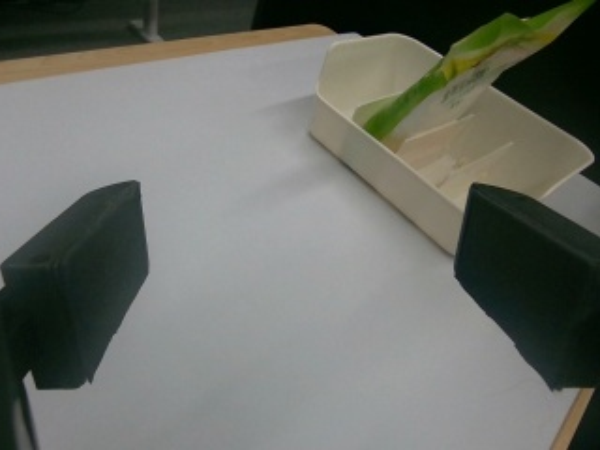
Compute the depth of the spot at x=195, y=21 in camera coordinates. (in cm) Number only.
209.8
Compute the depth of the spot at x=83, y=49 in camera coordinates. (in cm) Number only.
165.0
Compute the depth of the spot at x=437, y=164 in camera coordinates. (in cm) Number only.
45.5
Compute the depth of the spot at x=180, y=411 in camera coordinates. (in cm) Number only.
21.9
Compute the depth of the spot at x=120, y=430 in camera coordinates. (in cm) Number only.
20.5
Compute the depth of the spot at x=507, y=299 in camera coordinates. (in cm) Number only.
8.9
